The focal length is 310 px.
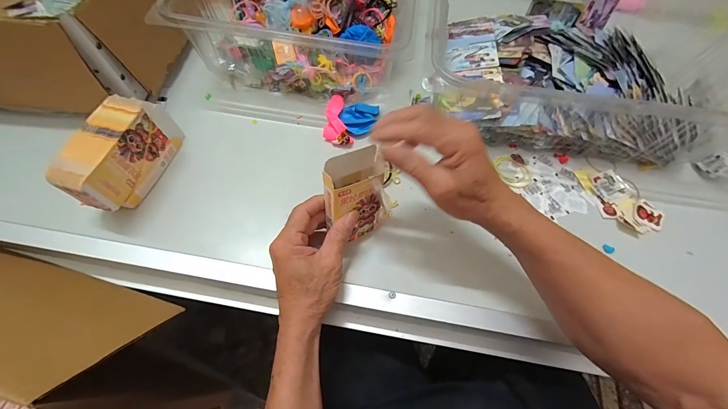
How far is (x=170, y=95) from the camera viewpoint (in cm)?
51.1

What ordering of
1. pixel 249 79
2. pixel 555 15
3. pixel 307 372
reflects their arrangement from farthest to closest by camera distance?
pixel 555 15 > pixel 249 79 > pixel 307 372

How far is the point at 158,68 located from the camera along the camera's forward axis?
0.490 meters

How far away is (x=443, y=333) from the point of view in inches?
15.84

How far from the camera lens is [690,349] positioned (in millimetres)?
241

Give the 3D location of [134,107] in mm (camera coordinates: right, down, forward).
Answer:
(-284, -120, 386)

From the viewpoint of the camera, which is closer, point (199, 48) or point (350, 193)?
point (350, 193)

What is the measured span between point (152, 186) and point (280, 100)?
0.230m

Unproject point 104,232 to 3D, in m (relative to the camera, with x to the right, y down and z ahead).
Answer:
(-0.328, 0.035, 0.394)

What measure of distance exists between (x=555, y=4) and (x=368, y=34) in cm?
36.5

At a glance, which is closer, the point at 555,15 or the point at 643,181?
the point at 643,181

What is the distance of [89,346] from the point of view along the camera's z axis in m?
0.307

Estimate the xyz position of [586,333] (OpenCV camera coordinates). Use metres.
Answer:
(0.204, 0.118, 0.285)

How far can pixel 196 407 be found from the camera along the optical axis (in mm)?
543

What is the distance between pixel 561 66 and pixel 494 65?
0.122m

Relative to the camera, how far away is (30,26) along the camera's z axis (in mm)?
353

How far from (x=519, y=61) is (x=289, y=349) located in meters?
0.521

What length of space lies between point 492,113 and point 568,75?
17.5cm

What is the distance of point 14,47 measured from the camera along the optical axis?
0.376 meters

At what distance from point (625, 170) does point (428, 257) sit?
348 millimetres

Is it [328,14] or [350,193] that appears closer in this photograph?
[350,193]

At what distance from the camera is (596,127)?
44.2cm

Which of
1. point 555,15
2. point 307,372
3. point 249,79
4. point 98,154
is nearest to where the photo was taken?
point 307,372
